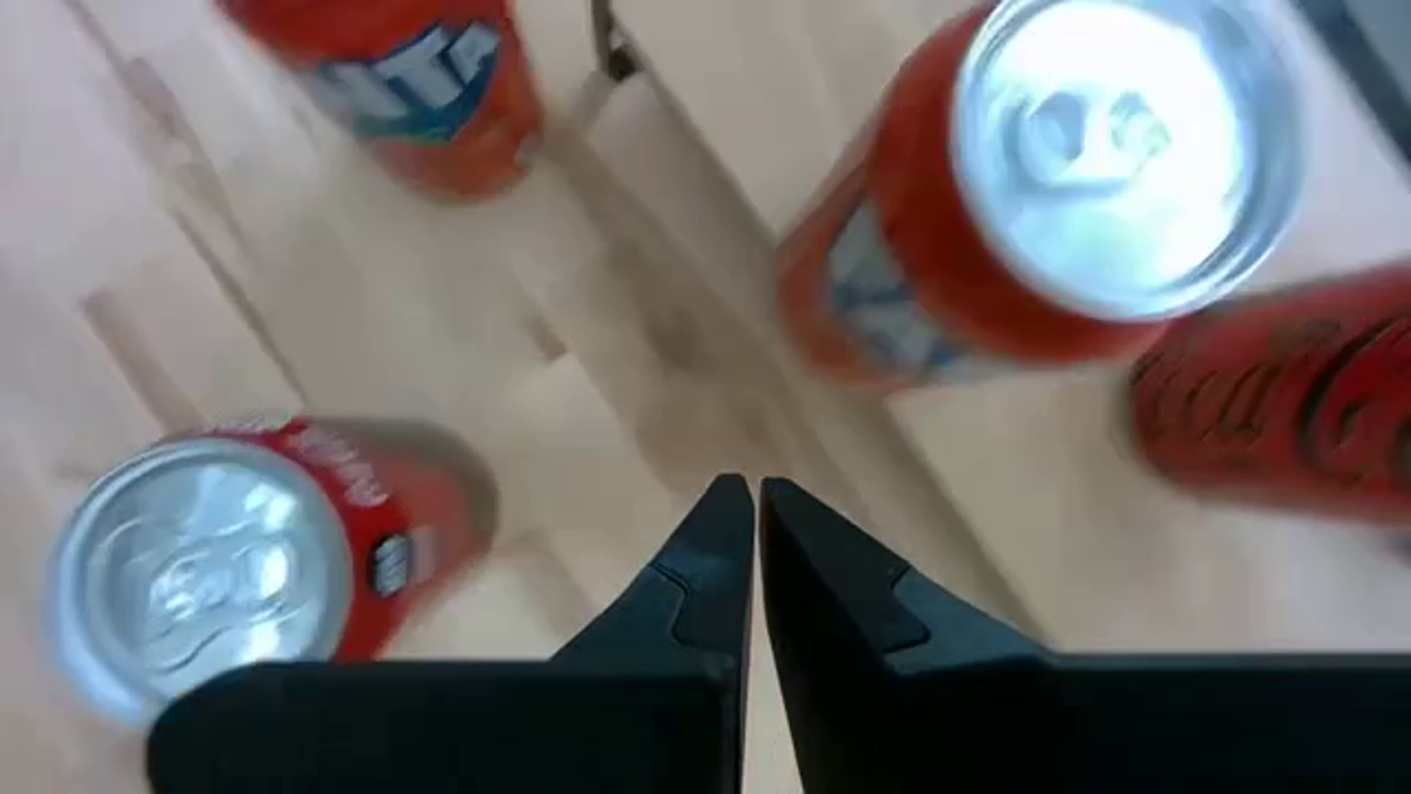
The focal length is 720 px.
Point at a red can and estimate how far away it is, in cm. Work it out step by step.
Location: (1271, 384)
Edge pixels: (1271, 296), (1271, 501)
Size in pixels = 501 - 296 = 205 px
Physical size ~ 5.3 cm
Distance = focal length * physical size / size in pixels = 720 * 5.3 / 205 = 18.6 cm
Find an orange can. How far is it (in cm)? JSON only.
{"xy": [408, 65], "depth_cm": 16.4}
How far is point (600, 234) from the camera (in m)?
0.264
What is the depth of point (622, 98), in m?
0.268
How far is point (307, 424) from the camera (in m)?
0.150
